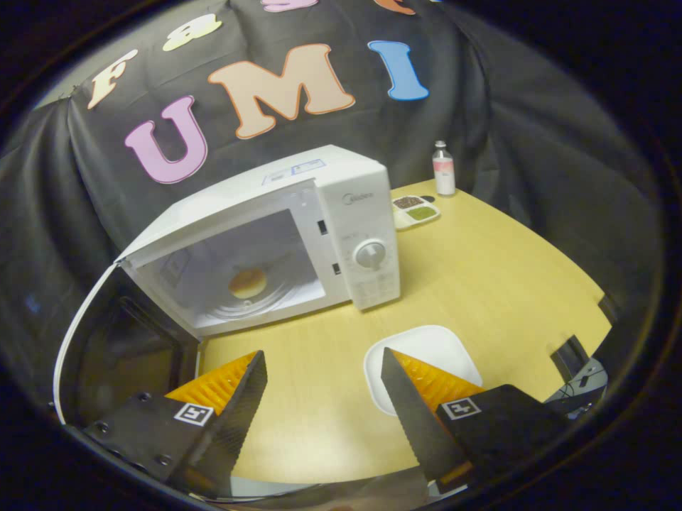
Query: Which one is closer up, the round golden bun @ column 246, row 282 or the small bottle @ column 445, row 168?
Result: The round golden bun
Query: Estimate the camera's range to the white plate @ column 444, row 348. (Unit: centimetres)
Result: Around 29.5 centimetres
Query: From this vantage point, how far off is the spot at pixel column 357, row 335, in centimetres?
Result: Around 35.9 centimetres
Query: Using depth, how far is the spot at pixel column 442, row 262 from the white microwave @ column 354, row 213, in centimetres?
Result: Around 27.2 centimetres
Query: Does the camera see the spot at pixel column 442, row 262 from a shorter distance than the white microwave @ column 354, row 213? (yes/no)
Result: No
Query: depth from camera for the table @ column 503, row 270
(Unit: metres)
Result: Around 0.376 metres
